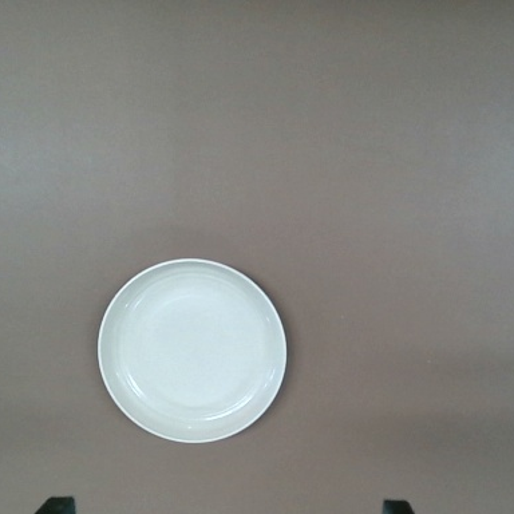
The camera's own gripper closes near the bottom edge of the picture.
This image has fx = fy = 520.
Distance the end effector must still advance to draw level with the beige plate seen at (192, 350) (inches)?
about 15.7 inches
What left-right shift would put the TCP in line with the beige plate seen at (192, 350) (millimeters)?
68 millimeters left
